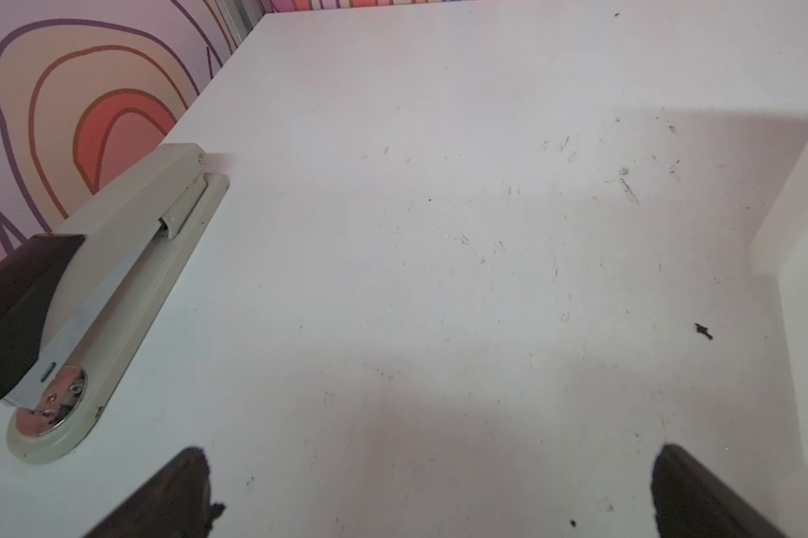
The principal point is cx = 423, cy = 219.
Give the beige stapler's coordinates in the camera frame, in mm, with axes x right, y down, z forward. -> (-152, 45, 175)
